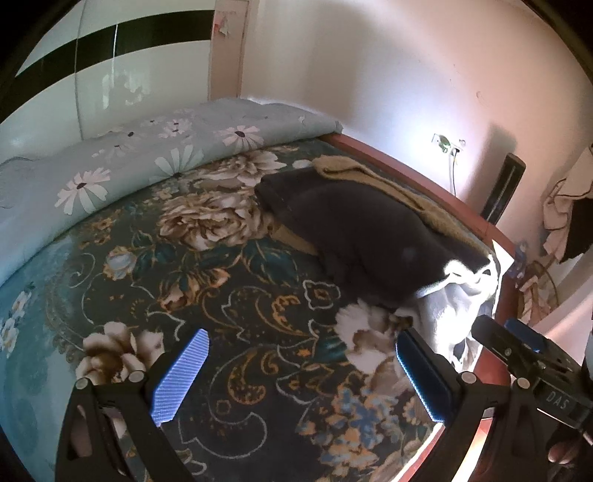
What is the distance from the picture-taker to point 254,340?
0.804 ft

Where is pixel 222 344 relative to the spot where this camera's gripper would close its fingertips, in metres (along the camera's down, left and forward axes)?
(0.060, 0.088, 0.106)

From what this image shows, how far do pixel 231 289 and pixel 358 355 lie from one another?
0.594ft

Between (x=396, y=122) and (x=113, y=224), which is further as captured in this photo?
(x=396, y=122)

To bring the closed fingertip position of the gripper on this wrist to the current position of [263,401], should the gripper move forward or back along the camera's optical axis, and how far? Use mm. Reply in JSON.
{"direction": "forward", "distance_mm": 71}

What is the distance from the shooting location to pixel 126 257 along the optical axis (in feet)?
0.996

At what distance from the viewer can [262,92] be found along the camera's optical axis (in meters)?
2.425

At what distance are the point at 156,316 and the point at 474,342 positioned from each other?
47.2cm

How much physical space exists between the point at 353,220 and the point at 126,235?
1.305 feet

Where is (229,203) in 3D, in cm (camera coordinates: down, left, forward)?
(-11.1, 13.7, 42.2)

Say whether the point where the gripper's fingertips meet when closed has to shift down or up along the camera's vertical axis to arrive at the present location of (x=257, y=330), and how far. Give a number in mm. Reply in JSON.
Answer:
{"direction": "down", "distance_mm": 47}

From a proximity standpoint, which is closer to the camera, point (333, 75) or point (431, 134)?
point (431, 134)

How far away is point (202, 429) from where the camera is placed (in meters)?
0.168

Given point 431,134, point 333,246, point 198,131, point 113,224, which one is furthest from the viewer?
point 431,134

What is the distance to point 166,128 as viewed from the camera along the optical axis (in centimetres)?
64.6

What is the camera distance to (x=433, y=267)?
0.709 feet

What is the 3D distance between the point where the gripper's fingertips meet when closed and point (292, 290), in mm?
170

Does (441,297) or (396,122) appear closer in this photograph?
(441,297)

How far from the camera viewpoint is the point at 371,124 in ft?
5.404

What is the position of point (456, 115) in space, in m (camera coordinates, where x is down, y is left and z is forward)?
(-1.026, -1.105, 1.070)

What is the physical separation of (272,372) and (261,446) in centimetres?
8.4

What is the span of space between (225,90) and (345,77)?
197.7cm

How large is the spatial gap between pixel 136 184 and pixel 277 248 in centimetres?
39.3

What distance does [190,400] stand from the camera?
0.186 m

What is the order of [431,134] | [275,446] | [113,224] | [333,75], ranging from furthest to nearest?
[333,75]
[431,134]
[113,224]
[275,446]

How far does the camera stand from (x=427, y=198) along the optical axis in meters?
0.538

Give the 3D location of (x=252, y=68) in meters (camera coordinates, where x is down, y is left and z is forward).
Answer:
(-2.689, 0.659, 2.279)
